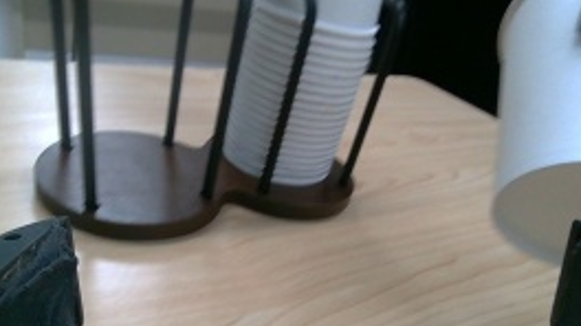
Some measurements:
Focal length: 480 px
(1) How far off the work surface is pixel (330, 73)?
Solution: approx. 8.6 centimetres
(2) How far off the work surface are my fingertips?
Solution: approx. 9.4 centimetres
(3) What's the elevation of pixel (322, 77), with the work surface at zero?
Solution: approx. 8.3 centimetres
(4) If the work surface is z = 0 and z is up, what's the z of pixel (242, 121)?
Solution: approx. 4.3 centimetres
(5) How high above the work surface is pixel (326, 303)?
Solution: approx. 0.0 centimetres
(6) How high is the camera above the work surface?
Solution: approx. 15.4 centimetres
